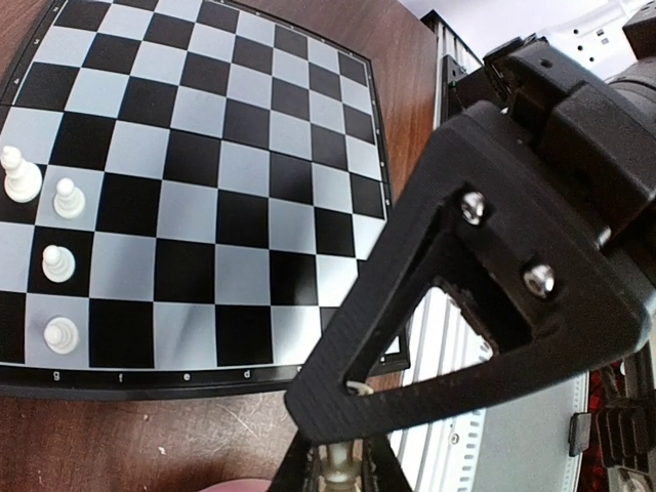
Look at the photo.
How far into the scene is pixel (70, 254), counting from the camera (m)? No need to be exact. 0.12 m
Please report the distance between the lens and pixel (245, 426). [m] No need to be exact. 0.17 m
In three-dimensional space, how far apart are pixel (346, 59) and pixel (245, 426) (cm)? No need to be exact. 30 cm
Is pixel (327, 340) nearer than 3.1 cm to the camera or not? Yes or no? no
